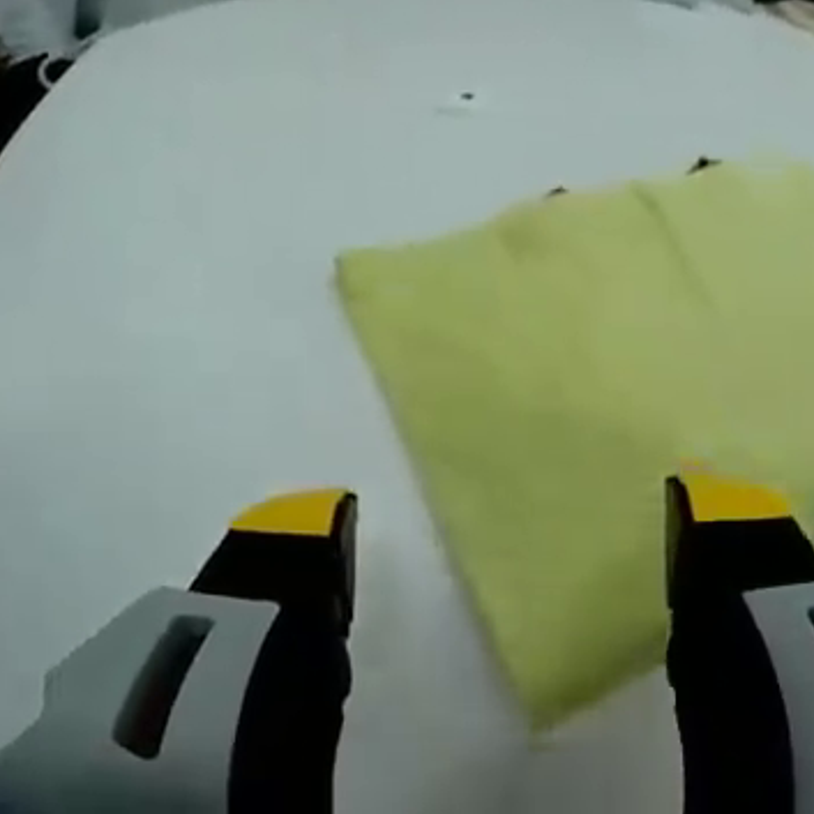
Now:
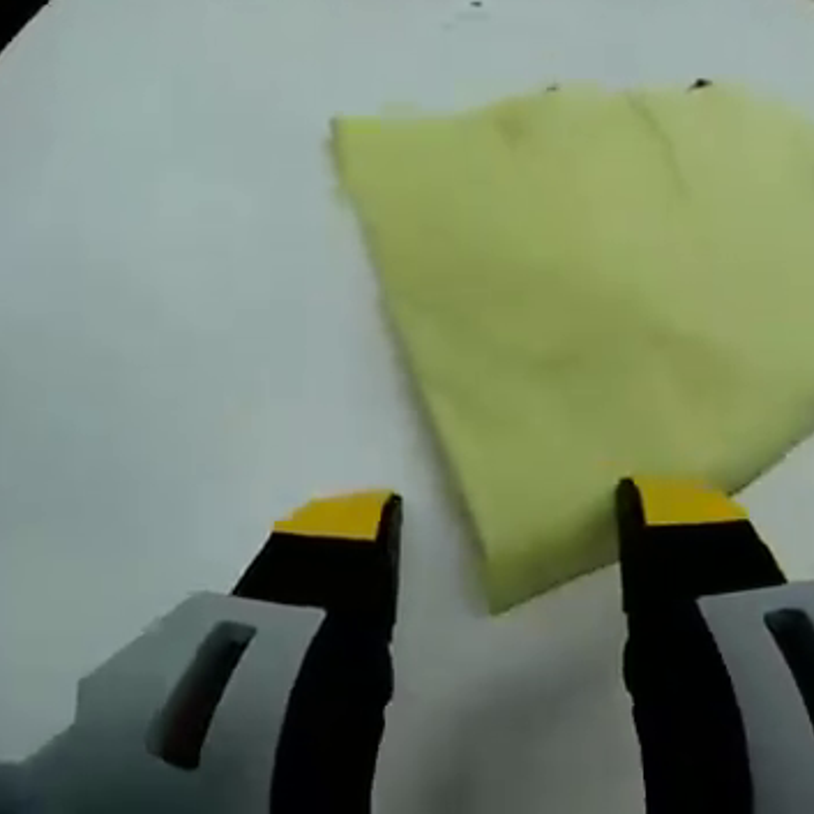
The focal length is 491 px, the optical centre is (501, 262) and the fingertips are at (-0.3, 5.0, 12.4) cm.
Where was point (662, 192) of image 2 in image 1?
[671, 301]
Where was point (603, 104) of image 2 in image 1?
[609, 202]
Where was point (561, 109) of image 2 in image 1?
[568, 214]
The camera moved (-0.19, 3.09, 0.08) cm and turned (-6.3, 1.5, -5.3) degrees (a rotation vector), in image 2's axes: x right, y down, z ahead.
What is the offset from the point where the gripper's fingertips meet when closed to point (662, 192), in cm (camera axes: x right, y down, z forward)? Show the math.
Match in image 1: (671, 301)
Lens distortion: too large to triangulate
Depth ≈ 20.8 cm
Right of the camera ≈ 7.2 cm
Down from the camera ≈ -3.1 cm
Offset = (right, down, depth) - fingertips = (7.2, -3.1, 20.8) - (-0.3, 5.0, 12.4) = (7.5, -8.1, 8.4) cm
Would the fingertips close on that exact spot? no
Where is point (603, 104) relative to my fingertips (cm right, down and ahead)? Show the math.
Match in image 1: (609, 202)
Lens distortion: too large to triangulate
Depth ≈ 25.3 cm
Right of the camera ≈ 5.5 cm
Down from the camera ≈ -8.5 cm
Offset = (right, down, depth) - fingertips = (5.5, -8.5, 25.3) - (-0.3, 5.0, 12.4) = (5.8, -13.5, 12.9) cm
Would the fingertips close on that exact spot? no
